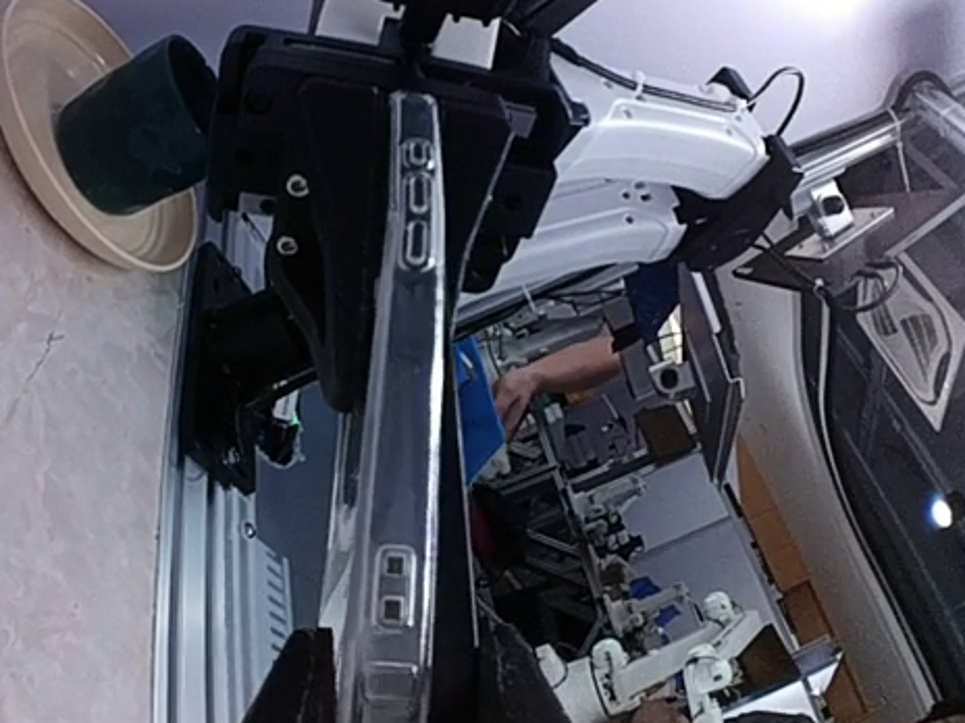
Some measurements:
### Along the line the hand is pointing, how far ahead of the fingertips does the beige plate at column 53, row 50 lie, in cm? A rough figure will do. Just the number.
38

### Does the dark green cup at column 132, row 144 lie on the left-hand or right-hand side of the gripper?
left

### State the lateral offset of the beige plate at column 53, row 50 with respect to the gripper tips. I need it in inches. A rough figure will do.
8 left

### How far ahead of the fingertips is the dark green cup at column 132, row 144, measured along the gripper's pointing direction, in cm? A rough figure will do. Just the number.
33

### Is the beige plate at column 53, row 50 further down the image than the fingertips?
no

